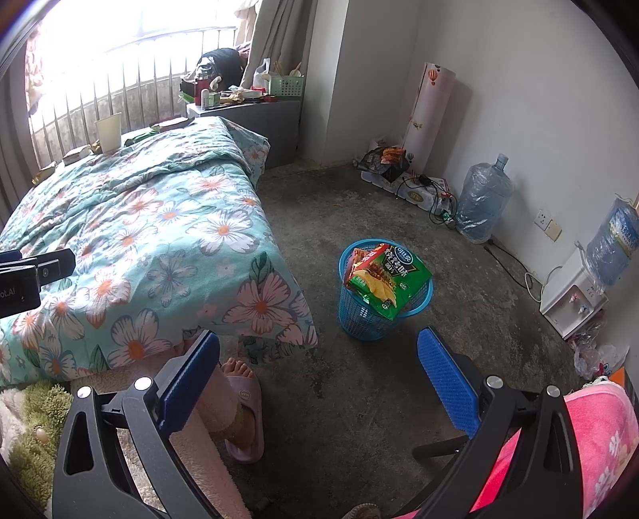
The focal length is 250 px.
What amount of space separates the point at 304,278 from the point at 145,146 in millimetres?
633

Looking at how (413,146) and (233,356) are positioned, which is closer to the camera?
(233,356)

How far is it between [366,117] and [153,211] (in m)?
1.450

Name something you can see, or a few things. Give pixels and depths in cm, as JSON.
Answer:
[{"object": "blue basket", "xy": [362, 315], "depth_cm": 59.2}]

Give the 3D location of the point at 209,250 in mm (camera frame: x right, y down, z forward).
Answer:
(-99, -12, 211)

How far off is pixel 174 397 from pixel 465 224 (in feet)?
4.535

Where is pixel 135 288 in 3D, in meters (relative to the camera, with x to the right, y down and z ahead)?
(-0.159, 0.022, 0.172)

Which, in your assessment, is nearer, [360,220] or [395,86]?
[360,220]

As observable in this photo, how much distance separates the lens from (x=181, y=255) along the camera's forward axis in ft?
0.655

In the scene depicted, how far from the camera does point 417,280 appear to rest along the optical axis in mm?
579

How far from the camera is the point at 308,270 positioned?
866 millimetres

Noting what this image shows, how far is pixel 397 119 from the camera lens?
56.67 inches

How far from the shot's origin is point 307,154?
4.762 ft

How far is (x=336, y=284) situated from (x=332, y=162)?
93.5 centimetres

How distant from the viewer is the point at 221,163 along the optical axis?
1.101 feet

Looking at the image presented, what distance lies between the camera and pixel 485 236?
1.117 meters

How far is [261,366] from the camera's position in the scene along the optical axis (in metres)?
0.619

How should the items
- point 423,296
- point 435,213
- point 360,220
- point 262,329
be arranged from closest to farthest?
point 262,329
point 423,296
point 360,220
point 435,213
